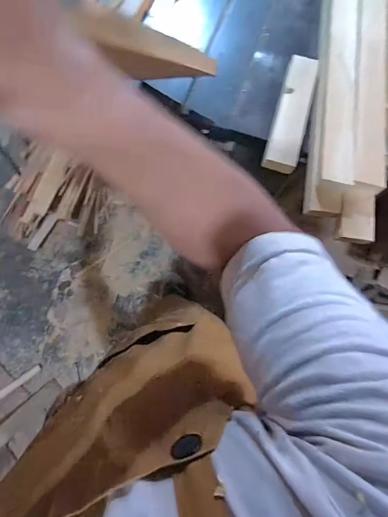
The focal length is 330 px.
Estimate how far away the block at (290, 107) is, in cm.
73.2
